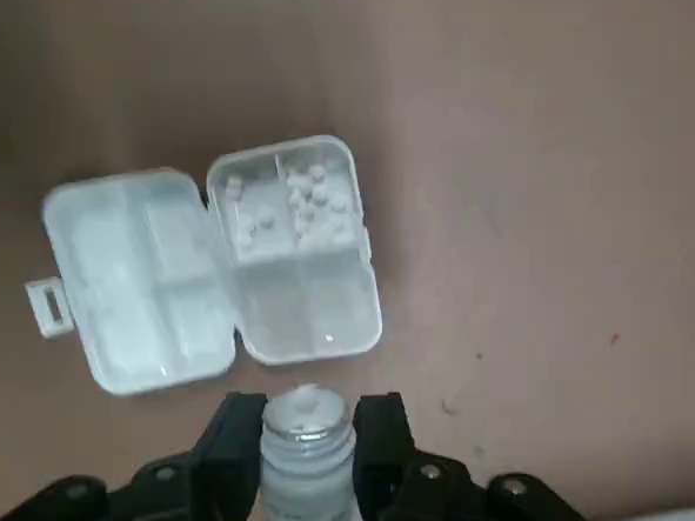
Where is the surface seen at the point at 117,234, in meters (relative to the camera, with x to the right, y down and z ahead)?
(-0.117, -0.013, 0.228)

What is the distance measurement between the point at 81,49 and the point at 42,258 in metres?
0.11

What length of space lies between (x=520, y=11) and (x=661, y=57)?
76mm

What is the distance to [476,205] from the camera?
245 mm

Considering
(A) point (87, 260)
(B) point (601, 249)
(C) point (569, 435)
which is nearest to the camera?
(A) point (87, 260)

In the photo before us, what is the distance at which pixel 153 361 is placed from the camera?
24.1 cm

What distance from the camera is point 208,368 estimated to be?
0.24 metres

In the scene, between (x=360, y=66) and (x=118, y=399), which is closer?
(x=360, y=66)

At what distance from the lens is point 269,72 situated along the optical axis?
0.759ft

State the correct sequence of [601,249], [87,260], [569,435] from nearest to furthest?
[87,260], [601,249], [569,435]

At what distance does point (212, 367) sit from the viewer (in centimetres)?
24.2

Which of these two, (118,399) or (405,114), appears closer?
(405,114)

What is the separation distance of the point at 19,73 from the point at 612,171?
31.1cm

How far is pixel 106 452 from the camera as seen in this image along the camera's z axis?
26.8 cm

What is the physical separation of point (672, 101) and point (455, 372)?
0.18 meters

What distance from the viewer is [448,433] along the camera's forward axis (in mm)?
269

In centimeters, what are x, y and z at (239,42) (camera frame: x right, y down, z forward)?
(-5.4, -10.9, 22.8)

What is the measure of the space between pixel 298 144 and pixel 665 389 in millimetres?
253

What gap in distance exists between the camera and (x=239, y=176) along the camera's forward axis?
0.744ft

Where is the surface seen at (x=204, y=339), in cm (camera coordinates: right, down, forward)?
(-7.7, 4.2, 24.2)

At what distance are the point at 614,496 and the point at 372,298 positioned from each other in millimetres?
207

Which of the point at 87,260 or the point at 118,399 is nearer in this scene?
the point at 87,260

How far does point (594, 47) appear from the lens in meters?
0.23
